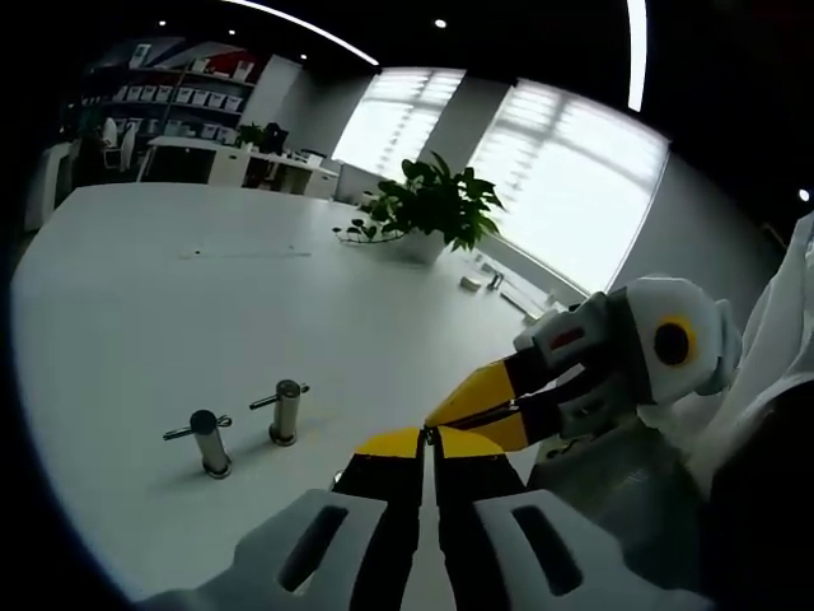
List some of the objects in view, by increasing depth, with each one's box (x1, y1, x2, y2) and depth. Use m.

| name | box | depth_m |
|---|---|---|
| green potted plant | [333, 153, 504, 263] | 0.802 |
| white desk | [149, 136, 338, 199] | 1.820 |
| green potted plant | [235, 123, 265, 150] | 2.074 |

